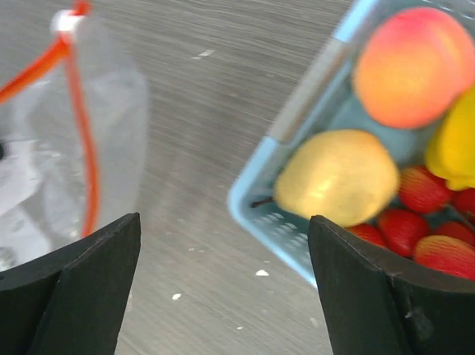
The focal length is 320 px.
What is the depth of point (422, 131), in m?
0.261
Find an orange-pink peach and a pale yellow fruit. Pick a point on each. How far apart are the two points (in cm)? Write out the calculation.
Orange-pink peach: at (419, 60), depth ≈ 20.6 cm
Pale yellow fruit: at (341, 178), depth ≈ 21.9 cm
Gap across the image ≈ 8.9 cm
Depth gap = 21.9 - 20.6 = 1.3 cm
Total distance = √(gap across the image² + depth gap²) = √(8.9² + 1.3²) = 9.0 cm
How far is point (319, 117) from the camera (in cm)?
26.6
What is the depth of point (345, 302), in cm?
10.4
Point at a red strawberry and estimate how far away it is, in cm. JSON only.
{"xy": [447, 255], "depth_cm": 20.3}
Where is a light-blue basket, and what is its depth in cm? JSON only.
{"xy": [323, 104], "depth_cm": 25.1}
